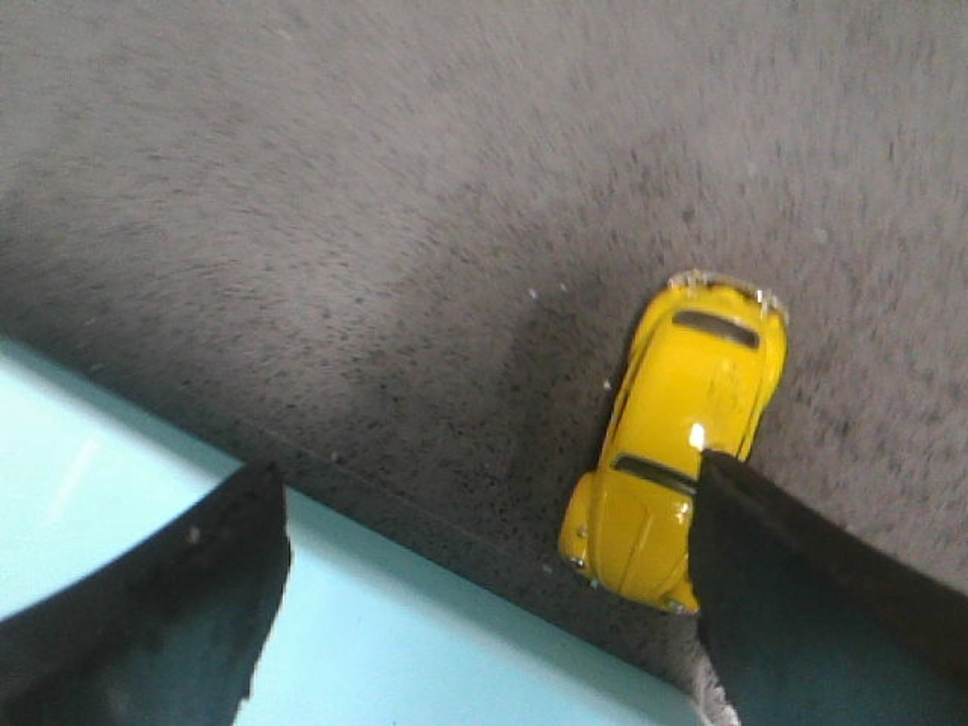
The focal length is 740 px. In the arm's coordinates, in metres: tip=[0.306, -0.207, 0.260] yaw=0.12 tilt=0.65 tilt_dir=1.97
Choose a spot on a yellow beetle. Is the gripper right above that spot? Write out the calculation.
Yellow beetle: at (707, 354)
Going straight down, the gripper lands at: (554, 542)
Error right in the picture ~ 0.047 m
Error up in the picture ~ 0.052 m
Picture right, in the arm's axes = (cos(yaw), sin(yaw)) = (cos(0.12), sin(0.12)) = (0.993, 0.120)
Picture up, in the arm's axes = (-sin(yaw), cos(yaw)) = (-0.120, 0.993)
Move = error right * picture right + error up * picture up = 0.047 * (0.993, 0.120) + 0.052 * (-0.120, 0.993) = (0.040, 0.057) m
New position = tip + move = (0.306, -0.207) + (0.040, 0.057) = (0.346, -0.150) m
Length of the move = sqrt(0.040**2 + 0.057**2) = 0.070 m
Lined up (within 0.02 m)? 0.070 >= 0.02, so no
